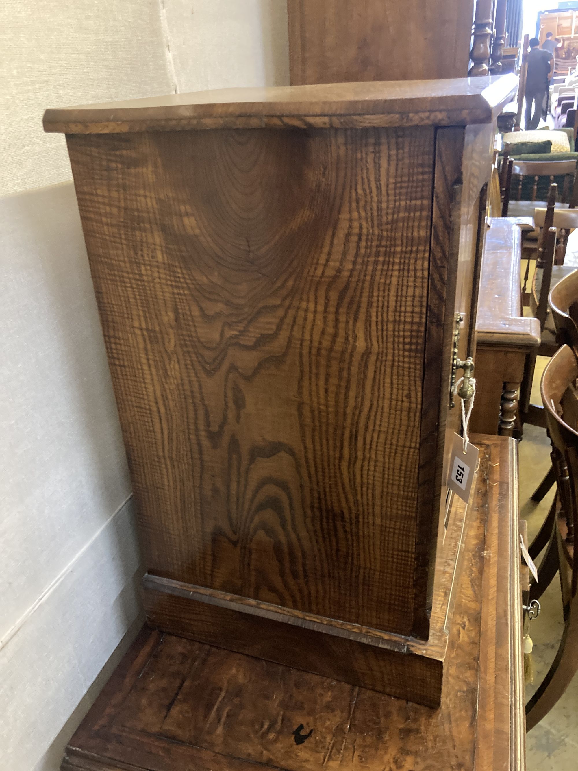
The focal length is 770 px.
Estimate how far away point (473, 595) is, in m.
0.94
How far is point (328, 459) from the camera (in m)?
0.78
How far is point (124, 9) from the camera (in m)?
0.87
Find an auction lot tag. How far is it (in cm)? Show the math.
Location: (462, 468)
Opposite edges: (461, 437), (461, 498)
Span in the image = 498 - 437 = 61 px
Actual span ≈ 7.0 cm
Distance = focal length · actual span / span in the image = 770 · 7.0 / 61 = 88.4 cm
